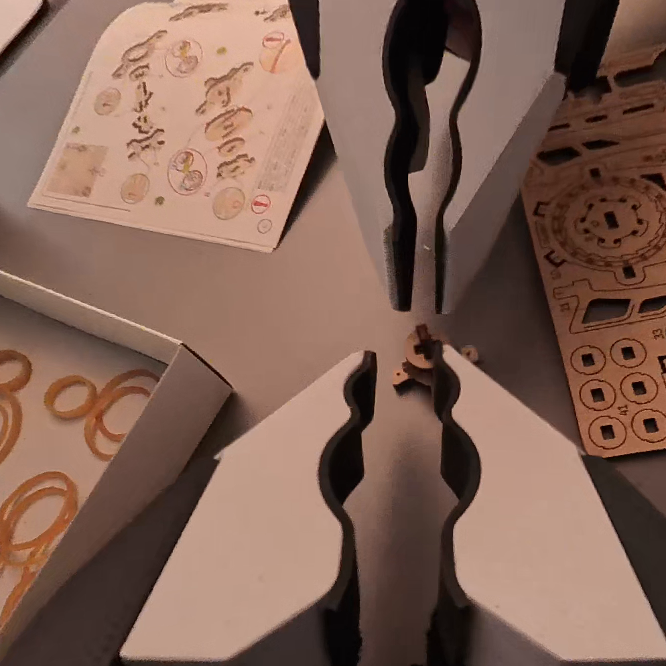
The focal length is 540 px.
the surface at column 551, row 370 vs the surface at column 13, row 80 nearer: surface at column 551, row 370
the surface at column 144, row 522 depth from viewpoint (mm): 84
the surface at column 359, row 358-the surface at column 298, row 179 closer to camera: surface at column 359, row 358
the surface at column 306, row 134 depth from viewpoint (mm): 244
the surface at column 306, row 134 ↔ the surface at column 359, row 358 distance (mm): 148
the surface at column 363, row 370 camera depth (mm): 121
